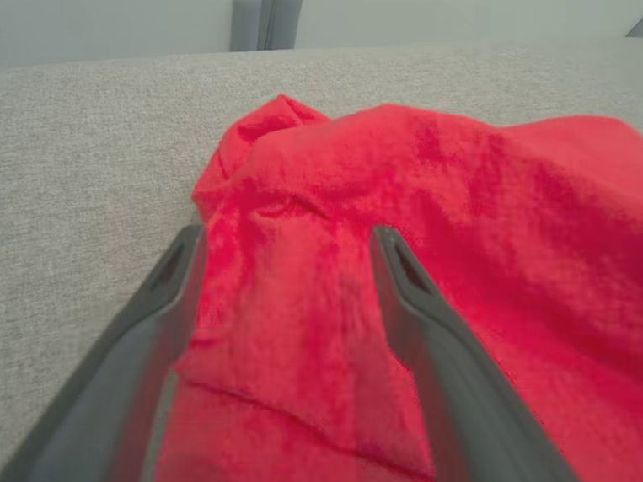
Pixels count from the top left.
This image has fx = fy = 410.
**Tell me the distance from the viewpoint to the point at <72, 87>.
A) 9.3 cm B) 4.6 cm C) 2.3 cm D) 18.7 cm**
D

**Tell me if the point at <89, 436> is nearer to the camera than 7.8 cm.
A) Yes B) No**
A

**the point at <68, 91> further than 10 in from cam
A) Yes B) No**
B

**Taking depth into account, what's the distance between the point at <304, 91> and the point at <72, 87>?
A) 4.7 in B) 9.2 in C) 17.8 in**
A

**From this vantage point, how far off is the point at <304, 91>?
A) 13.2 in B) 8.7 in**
B

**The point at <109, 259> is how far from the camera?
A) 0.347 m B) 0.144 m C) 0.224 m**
B

